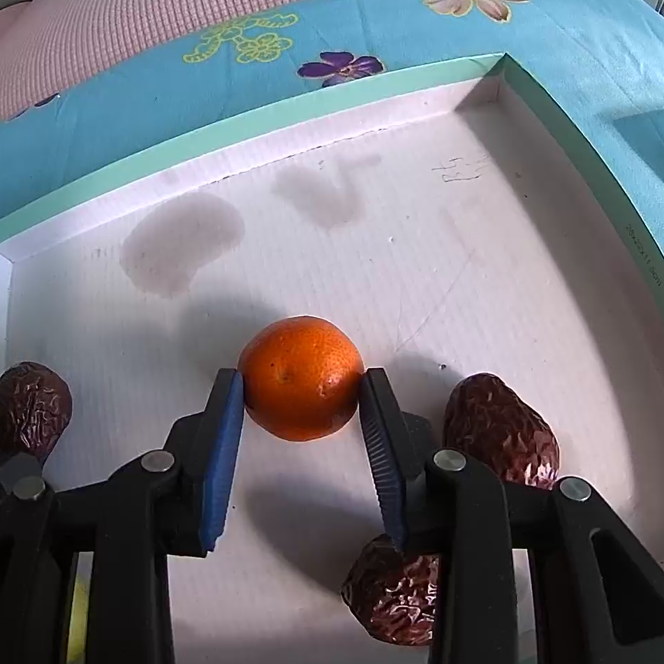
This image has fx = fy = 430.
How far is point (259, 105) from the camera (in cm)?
22.3
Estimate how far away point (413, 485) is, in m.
0.074
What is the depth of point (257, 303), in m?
0.168
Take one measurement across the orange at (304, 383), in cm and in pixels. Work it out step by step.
Physical span ≈ 3.8 cm
Opposite edges: (290, 317), (316, 439)
Apparent span = √((316 − 290)² + (439 − 317)²) = 125 px
